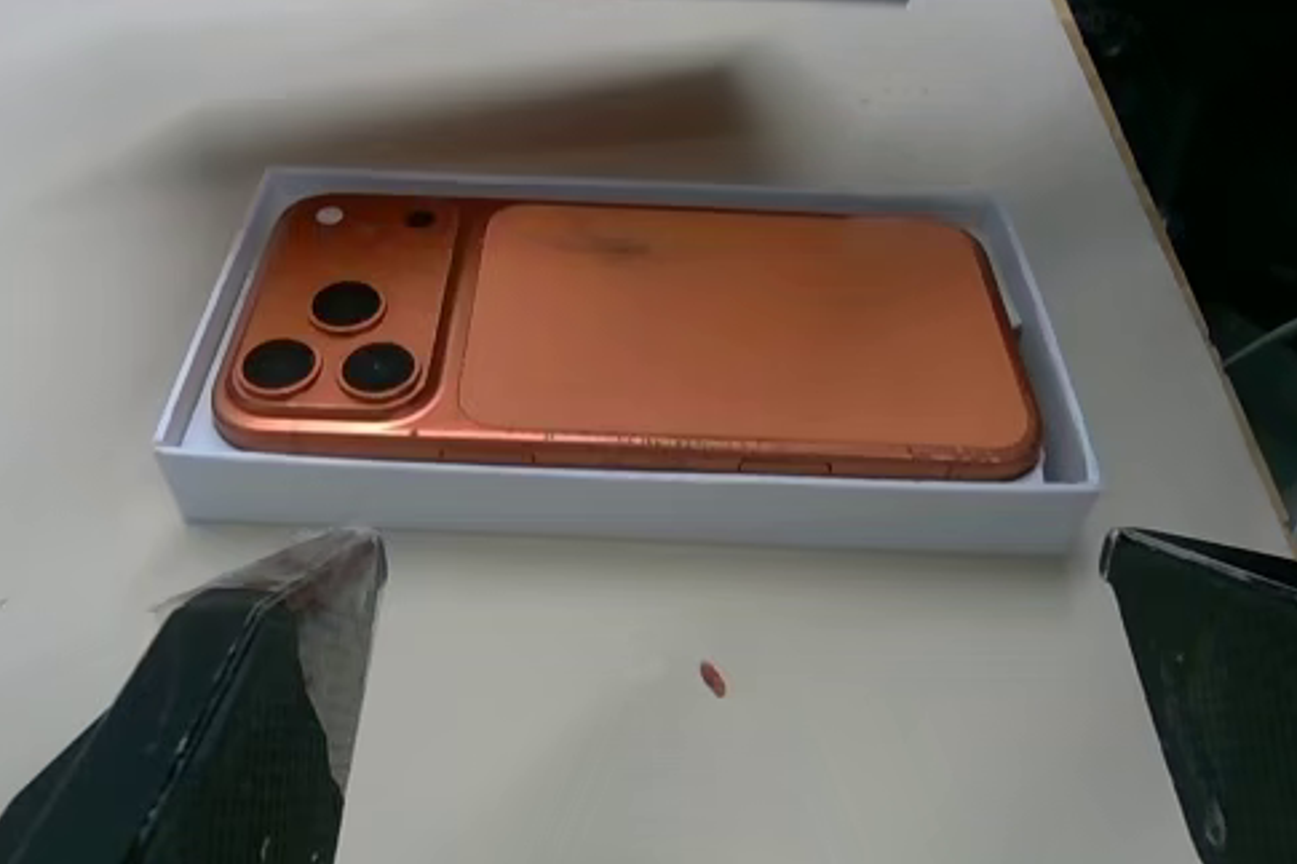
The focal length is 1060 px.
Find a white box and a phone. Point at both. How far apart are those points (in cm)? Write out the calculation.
White box: at (220, 482), depth ≈ 20.8 cm
Phone: at (434, 330), depth ≈ 22.0 cm
Offset across the image ≈ 5.1 cm
Depth offset = 22.0 − 20.8 = 1.2 cm
Total distance = √(offset across the image² + depth offset²) = √(5.1² + 1.2²) = 5.2 cm
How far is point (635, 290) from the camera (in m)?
0.23
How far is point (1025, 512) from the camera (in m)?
0.20
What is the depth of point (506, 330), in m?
0.22
